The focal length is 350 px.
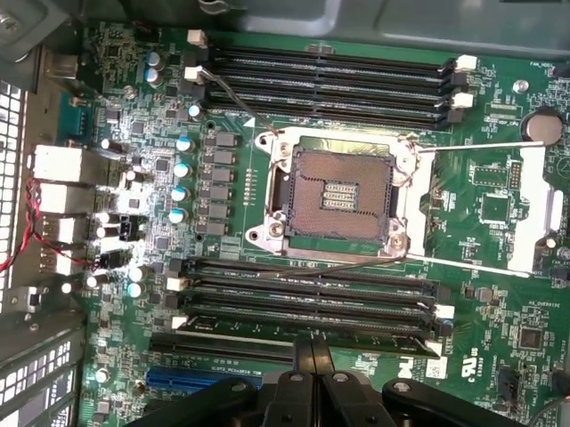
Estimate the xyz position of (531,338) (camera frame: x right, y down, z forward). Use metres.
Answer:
(0.145, 0.071, 0.204)

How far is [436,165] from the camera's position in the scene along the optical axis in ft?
0.673

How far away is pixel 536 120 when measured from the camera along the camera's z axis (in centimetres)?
19.8

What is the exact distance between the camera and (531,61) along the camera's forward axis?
7.98 inches

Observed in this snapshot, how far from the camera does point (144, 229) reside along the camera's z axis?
0.209 m

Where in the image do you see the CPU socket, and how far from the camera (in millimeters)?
(343, 195), 205 millimeters

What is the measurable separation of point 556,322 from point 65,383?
28.7 centimetres

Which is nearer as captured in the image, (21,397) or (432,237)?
(21,397)

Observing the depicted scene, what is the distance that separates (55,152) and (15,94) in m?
0.031

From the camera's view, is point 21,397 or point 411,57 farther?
point 411,57

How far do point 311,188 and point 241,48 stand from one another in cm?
9.1

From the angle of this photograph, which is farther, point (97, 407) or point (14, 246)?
point (97, 407)

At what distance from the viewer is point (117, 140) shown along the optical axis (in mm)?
209

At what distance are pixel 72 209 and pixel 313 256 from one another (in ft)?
0.445

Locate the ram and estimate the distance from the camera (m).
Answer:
[303, 327], 0.203 m

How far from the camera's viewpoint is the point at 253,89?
0.203 metres

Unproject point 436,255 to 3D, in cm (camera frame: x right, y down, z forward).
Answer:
(9.0, 2.3, 20.6)

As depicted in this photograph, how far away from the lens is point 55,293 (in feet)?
0.666

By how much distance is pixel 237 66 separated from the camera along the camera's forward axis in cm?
20.2
